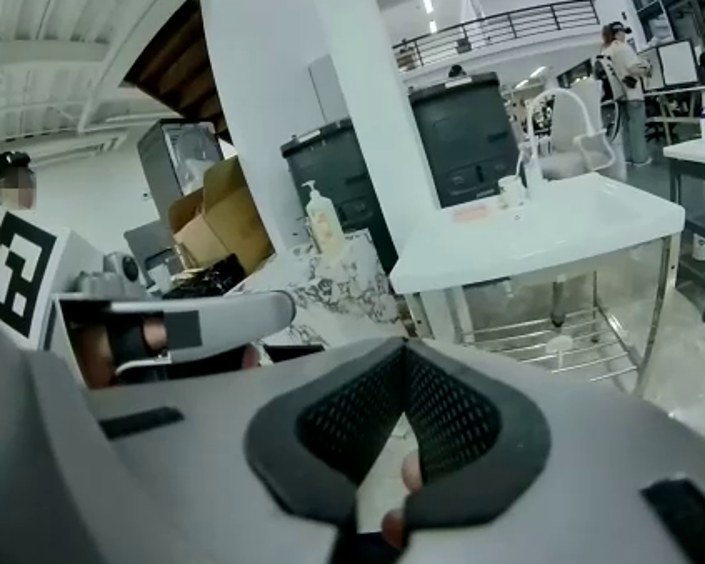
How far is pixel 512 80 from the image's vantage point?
12.534ft

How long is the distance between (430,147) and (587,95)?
3.747ft

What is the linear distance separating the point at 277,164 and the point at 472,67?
576.2 centimetres

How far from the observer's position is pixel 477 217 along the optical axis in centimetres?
76.5

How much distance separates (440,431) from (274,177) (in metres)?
1.635

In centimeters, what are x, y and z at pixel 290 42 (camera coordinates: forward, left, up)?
(164.9, 69.2, 207.4)

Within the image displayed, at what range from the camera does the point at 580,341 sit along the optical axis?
0.760 m

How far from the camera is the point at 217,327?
0.435 ft

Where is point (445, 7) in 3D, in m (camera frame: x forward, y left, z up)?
(3.340, -1.851, 6.281)

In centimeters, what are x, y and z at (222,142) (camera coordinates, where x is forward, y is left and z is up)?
(226.2, 140.1, 132.9)

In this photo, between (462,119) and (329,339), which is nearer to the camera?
(329,339)

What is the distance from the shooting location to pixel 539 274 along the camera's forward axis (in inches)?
19.91

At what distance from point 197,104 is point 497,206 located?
3.162 m

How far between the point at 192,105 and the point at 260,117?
1.645 meters

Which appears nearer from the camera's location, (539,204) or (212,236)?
(539,204)

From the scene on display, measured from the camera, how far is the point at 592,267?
1.386ft

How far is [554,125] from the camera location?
1174 mm

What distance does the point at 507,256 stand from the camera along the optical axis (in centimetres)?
46.2

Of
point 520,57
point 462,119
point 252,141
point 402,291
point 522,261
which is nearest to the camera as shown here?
point 522,261

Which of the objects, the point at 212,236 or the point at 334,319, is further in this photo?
the point at 212,236

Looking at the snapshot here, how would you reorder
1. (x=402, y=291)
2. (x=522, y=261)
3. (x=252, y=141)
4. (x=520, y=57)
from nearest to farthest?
(x=522, y=261) < (x=402, y=291) < (x=252, y=141) < (x=520, y=57)

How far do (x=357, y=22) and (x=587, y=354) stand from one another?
155.1cm

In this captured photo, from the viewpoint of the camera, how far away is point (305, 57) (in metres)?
1.852
